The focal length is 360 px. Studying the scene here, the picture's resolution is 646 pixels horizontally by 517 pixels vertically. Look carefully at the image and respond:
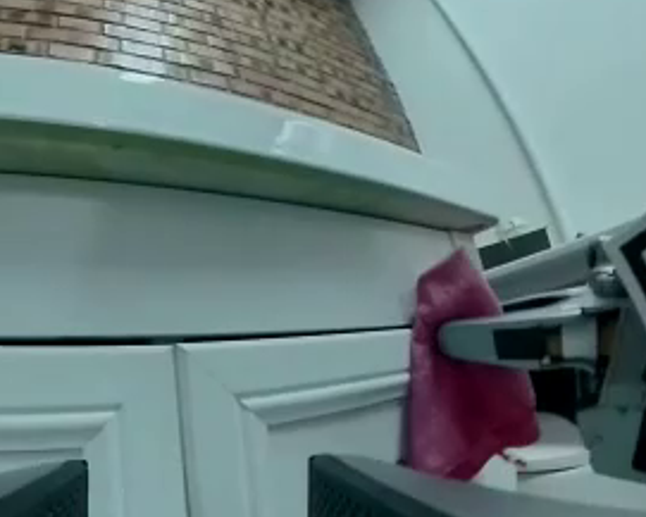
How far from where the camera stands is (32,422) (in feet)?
0.373

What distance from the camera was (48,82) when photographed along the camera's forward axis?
0.131m

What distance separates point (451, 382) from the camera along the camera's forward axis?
27.2 cm

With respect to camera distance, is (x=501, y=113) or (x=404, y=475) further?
(x=501, y=113)

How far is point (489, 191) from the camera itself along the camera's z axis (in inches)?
15.59

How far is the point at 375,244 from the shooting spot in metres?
0.301

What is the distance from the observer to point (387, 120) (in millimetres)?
1435

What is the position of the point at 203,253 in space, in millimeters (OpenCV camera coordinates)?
(-68, -3, 200)

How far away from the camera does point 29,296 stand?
130 millimetres

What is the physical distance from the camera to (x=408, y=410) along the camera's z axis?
0.265 metres

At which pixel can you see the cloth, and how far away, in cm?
(461,372), 27.3 cm

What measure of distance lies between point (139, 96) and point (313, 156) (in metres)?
0.112

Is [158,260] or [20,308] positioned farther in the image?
[158,260]

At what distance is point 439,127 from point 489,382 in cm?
136.5

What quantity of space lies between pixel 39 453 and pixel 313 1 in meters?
1.887

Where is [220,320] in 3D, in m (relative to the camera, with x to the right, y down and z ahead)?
(-0.056, 0.035, 0.193)

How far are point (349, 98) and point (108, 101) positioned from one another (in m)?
1.293

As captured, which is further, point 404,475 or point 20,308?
point 20,308
